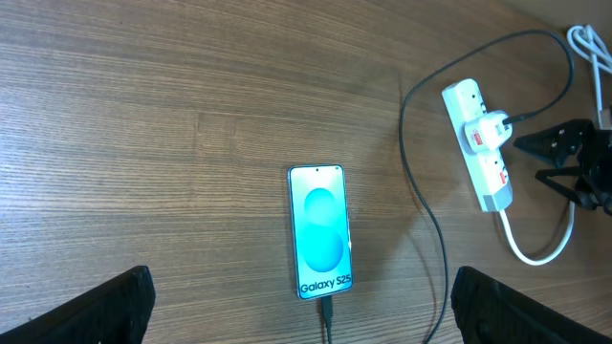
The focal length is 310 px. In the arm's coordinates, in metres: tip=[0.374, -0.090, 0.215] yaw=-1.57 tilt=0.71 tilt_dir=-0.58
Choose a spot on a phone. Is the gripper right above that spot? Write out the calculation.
Phone: at (317, 189)
Going straight down, the gripper lands at: (205, 230)
Gap right in the image ≈ 0.120 m
Gap up in the image ≈ 0.044 m
Image right, in the arm's axes = (cos(yaw), sin(yaw)) = (cos(-1.57), sin(-1.57)) = (0.001, -1.000)
Image up, in the arm's axes = (-sin(yaw), cos(yaw)) = (1.000, 0.001)
Move = gap right × image right + gap up × image up = 0.120 × (0.001, -1.000) + 0.044 × (1.000, 0.001) = (0.044, -0.120) m
New position = tip + move = (0.374, -0.090) + (0.044, -0.120) = (0.418, -0.210) m
Length of the move = √(0.044² + (-0.120)²) = 0.128 m
Lined up (within 0.02 m)? 0.128 ≥ 0.02, so no
